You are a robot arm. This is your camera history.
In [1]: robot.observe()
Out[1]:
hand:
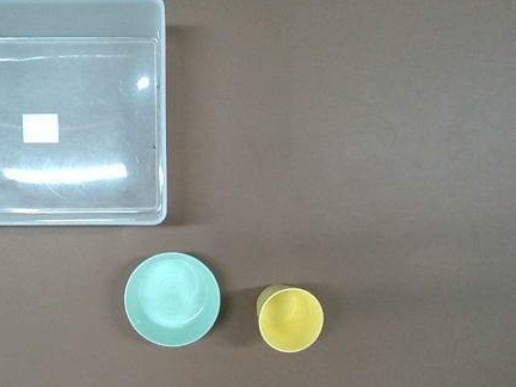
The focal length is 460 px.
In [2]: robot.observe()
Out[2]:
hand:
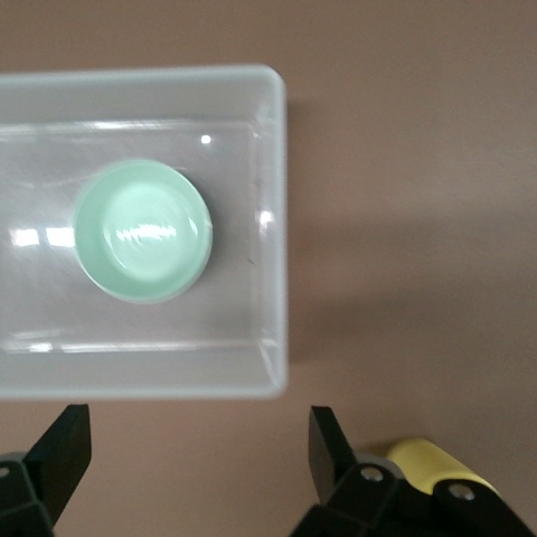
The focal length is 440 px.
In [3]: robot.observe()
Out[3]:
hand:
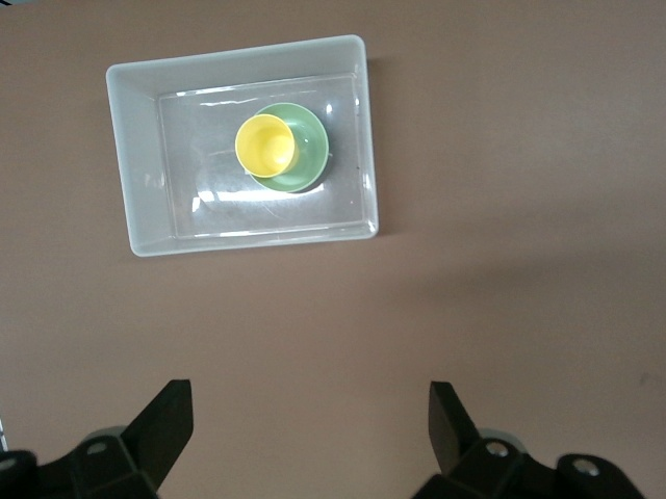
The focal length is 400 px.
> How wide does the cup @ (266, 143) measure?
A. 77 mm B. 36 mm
A. 77 mm
